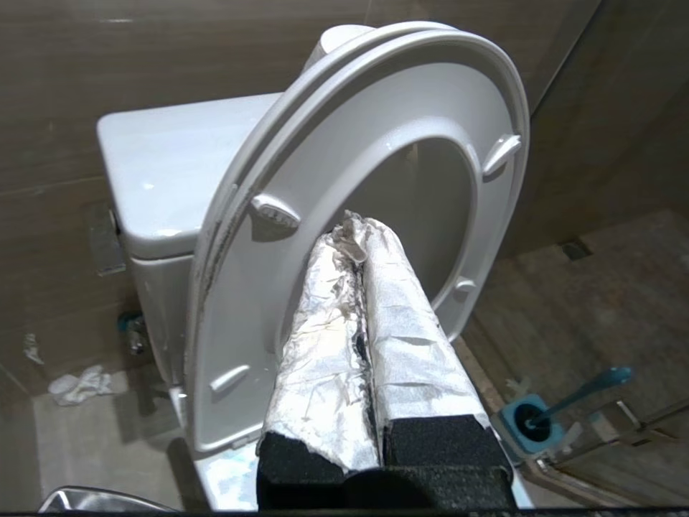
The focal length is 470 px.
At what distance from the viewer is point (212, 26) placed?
0.535 meters

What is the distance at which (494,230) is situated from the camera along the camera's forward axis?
535mm

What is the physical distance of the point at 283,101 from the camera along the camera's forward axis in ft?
0.995

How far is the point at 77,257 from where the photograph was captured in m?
0.706

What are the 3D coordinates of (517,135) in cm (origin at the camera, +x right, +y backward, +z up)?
(15.7, -43.8, 11.3)

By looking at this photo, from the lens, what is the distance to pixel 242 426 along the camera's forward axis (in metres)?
0.567

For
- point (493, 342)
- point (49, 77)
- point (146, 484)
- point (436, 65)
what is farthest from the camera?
point (493, 342)

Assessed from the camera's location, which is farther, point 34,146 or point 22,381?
point 22,381

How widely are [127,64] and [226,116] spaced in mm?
161

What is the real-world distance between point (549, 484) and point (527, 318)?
0.394m

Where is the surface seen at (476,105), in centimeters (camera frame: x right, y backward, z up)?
(10.3, -37.7, 12.1)

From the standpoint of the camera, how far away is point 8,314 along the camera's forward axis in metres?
0.745

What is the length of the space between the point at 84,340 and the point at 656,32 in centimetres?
107.6

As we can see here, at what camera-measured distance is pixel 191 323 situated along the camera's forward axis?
1.376 ft

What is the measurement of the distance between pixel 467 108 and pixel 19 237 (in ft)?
2.060

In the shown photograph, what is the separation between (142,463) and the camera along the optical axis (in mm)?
938

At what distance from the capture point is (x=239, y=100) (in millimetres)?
498

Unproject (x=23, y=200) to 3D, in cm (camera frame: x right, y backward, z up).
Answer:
(-42.8, -59.0, 7.7)

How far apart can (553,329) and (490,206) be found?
22.46 inches

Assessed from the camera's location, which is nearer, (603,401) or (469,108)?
(469,108)

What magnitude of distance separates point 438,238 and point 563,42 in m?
0.470

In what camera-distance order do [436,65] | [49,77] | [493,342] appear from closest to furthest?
[436,65]
[49,77]
[493,342]

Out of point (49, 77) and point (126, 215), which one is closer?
point (126, 215)
